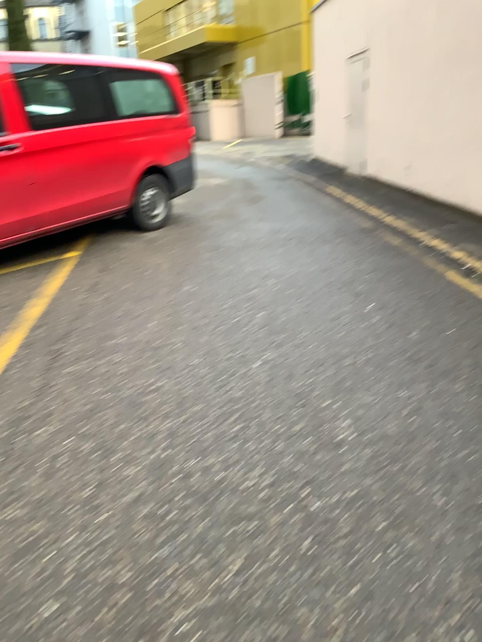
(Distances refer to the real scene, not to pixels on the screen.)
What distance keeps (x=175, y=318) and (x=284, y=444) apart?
5.46 feet

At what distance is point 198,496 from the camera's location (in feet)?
6.49

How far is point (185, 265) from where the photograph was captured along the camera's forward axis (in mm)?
4988

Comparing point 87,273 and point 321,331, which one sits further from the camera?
point 87,273

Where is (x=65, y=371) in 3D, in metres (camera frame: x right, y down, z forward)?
(-0.97, 0.32, 2.96)

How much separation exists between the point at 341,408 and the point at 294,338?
0.87 meters

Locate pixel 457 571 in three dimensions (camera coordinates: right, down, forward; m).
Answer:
(0.65, 0.77, 1.60)

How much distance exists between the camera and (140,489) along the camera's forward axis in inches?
79.5

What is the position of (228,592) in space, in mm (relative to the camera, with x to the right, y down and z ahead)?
(-34, 823, 1576)

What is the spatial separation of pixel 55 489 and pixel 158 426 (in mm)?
545

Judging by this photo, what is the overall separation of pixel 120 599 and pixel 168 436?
0.85 meters

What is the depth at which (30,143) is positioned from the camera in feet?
15.5

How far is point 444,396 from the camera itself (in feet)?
8.34

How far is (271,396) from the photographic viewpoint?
267cm

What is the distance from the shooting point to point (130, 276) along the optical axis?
470cm

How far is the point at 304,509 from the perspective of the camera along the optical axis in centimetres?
190

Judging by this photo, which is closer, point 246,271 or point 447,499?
point 447,499

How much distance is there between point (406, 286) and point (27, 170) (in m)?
3.41

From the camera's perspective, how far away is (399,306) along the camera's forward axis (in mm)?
3887

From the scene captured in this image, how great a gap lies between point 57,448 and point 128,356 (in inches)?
36.7

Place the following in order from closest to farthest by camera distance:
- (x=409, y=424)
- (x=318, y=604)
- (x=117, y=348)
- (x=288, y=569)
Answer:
1. (x=318, y=604)
2. (x=288, y=569)
3. (x=409, y=424)
4. (x=117, y=348)

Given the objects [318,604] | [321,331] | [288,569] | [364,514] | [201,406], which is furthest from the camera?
[321,331]

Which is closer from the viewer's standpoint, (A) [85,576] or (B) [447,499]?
(A) [85,576]
